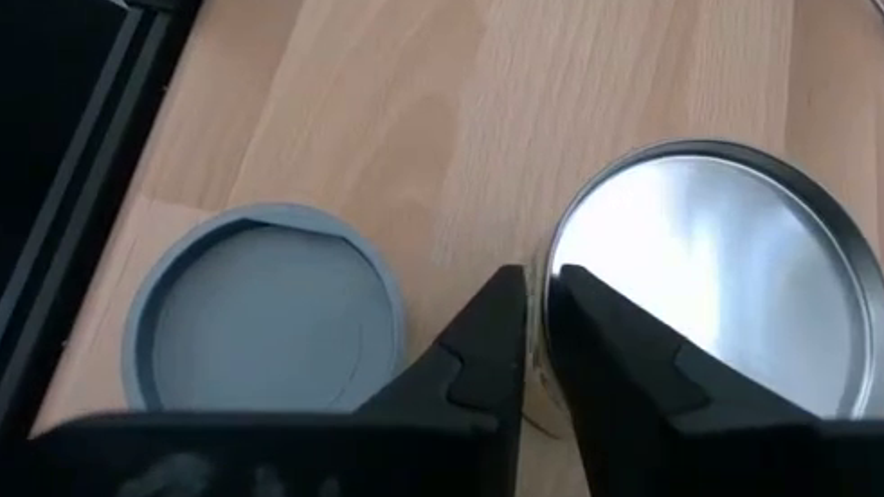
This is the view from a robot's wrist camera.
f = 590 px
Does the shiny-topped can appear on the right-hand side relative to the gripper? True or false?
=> True
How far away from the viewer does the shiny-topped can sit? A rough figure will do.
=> 5 inches or so.
